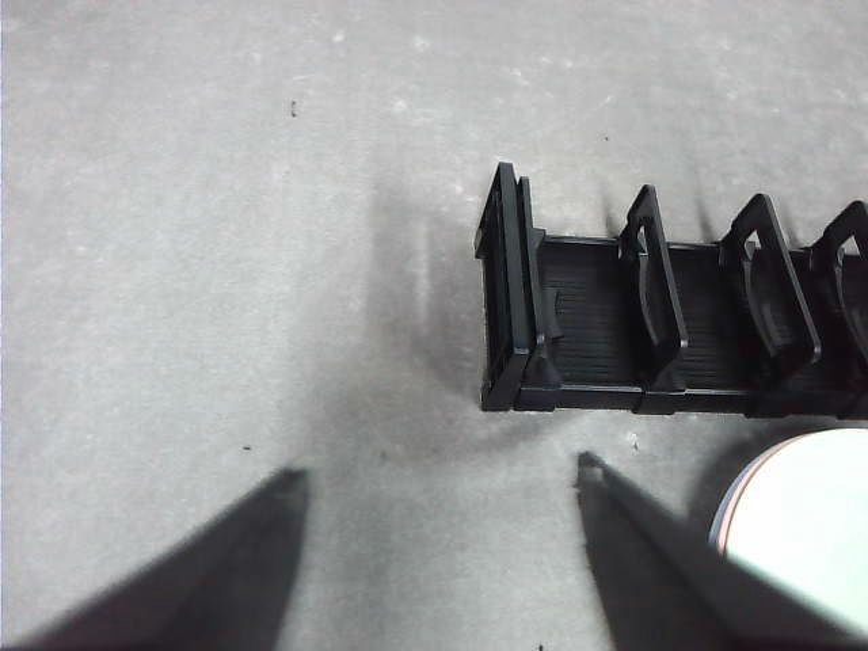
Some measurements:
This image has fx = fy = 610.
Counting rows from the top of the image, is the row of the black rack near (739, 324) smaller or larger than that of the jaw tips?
smaller

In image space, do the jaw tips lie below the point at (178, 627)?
no

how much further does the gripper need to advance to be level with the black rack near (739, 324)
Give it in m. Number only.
0.254

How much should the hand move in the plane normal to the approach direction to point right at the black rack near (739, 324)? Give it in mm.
right 182 / down 62

